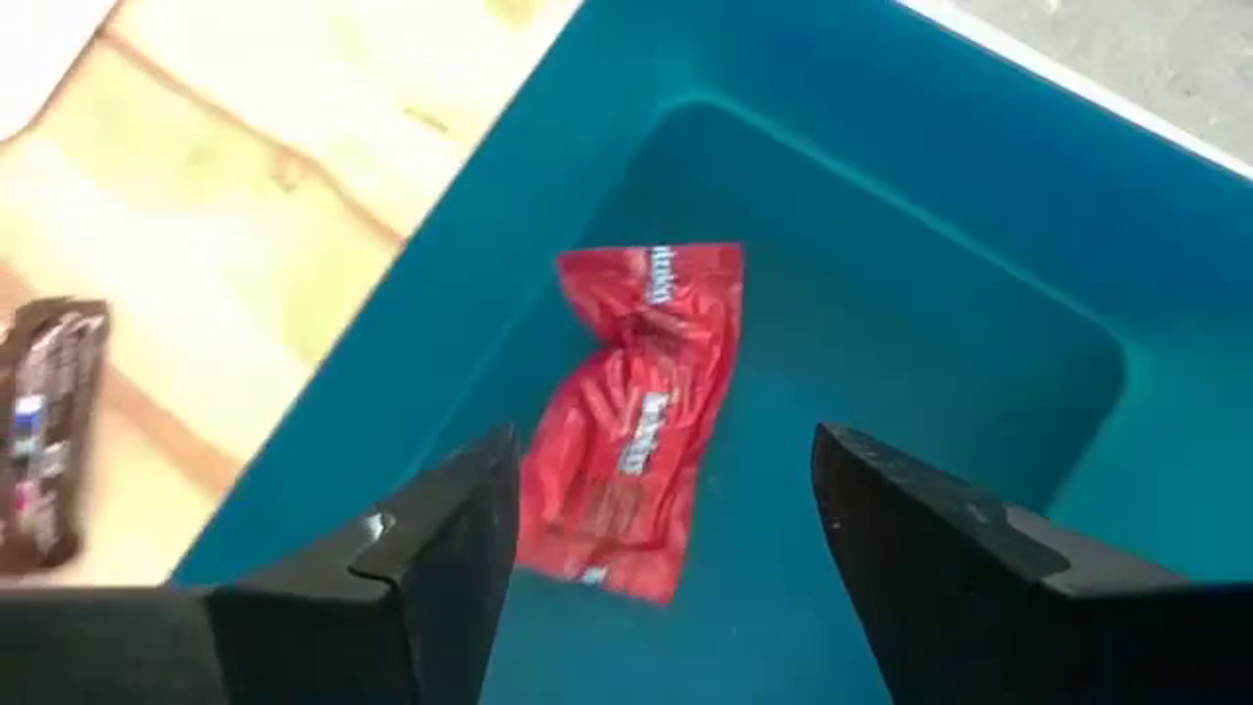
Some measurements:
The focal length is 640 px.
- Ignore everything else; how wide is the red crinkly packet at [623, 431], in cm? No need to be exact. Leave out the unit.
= 5
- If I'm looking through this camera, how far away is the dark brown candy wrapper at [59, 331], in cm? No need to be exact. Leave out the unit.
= 22
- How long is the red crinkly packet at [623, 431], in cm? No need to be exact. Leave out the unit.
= 10
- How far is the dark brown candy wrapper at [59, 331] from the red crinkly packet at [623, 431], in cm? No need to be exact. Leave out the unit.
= 20
